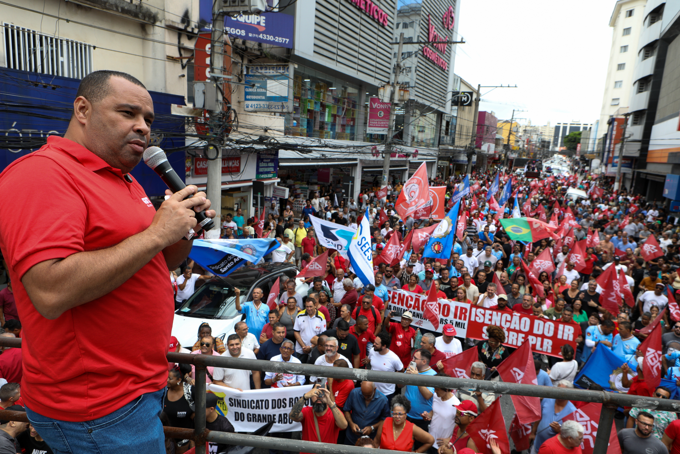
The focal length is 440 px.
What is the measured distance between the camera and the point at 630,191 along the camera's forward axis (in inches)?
1670

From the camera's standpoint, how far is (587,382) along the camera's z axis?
21.0 ft

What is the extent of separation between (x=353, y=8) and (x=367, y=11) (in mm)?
1701

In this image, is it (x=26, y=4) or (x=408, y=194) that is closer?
(x=26, y=4)

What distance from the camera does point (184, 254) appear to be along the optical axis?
174 centimetres

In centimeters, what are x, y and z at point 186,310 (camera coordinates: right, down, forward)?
(-275, 150, 793)

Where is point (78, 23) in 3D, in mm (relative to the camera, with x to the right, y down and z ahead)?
(-6406, -4972, 10797)

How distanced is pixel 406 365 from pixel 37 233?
23.1 ft

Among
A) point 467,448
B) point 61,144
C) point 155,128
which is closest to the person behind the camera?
point 61,144

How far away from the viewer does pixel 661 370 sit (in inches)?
257

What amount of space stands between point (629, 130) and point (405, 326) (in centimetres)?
4707

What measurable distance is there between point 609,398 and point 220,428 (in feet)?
11.7

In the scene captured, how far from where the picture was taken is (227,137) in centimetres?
1161

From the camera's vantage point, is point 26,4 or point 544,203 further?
point 544,203

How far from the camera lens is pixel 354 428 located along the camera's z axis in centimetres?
493

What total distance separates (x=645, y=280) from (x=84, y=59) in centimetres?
1519

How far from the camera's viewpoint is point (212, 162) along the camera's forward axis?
36.9ft

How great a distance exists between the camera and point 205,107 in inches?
419

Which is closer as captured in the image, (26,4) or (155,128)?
(26,4)

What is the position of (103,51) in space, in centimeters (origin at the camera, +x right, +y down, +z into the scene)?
(-638, -472, 1189)

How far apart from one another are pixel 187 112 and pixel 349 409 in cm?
1151

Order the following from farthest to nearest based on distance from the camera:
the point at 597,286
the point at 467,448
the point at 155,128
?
1. the point at 155,128
2. the point at 597,286
3. the point at 467,448

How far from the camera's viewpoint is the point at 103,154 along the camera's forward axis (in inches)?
54.9
